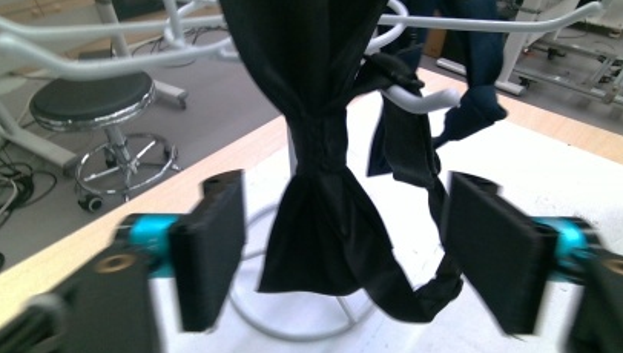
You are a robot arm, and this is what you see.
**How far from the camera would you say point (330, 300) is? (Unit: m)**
0.262 meters.

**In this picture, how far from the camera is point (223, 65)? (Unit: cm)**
202.7 centimeters.

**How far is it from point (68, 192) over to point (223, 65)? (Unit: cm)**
114.1 centimeters.

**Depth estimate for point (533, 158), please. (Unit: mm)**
389 millimeters.

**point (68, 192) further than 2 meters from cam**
No.

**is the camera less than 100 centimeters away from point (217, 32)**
No.

